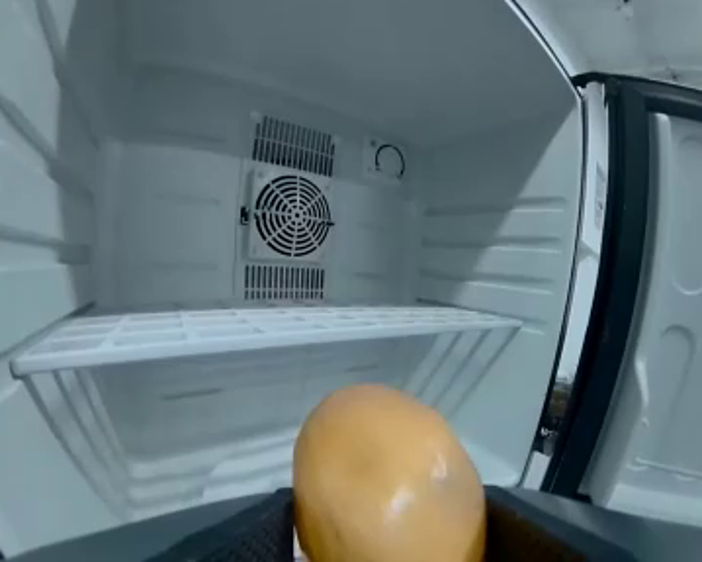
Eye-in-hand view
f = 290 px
Point to an orange fruit.
(x=388, y=510)
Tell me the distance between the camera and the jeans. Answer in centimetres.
jeans not found
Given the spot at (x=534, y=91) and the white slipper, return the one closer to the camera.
no white slipper in view
